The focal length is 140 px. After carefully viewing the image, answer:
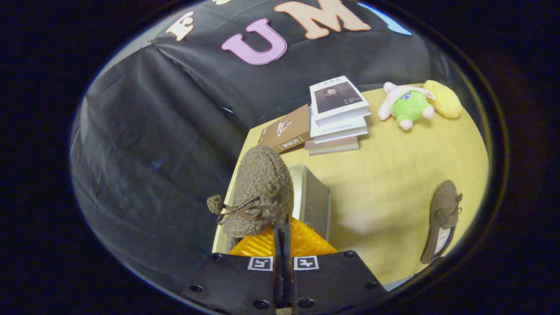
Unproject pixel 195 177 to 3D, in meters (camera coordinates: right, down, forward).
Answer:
(-0.491, 0.094, 0.693)

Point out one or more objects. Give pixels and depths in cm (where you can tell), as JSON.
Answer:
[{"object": "fuzzy shoe", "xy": [261, 193]}, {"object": "open box", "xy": [313, 199], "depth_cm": 23.5}, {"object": "table", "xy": [393, 183], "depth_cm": 27.2}]

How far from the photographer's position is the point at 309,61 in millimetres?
541

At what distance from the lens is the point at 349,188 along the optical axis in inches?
13.34

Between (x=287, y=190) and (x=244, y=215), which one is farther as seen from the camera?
(x=287, y=190)

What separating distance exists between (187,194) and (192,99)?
2.143 ft

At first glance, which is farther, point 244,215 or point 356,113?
point 356,113

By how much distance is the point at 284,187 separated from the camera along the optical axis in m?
0.14

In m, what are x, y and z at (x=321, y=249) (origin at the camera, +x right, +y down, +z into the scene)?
(0.026, 0.067, 0.079)

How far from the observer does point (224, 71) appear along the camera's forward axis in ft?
2.09

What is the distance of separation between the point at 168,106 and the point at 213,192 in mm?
665

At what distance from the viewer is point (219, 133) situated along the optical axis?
2.730 feet

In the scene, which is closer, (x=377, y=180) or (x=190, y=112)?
(x=377, y=180)

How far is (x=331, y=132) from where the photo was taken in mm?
370

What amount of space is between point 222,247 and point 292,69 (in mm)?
883

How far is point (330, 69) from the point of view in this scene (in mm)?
558

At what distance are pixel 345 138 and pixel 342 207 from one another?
0.705 feet

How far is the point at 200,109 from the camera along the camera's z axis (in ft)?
2.38
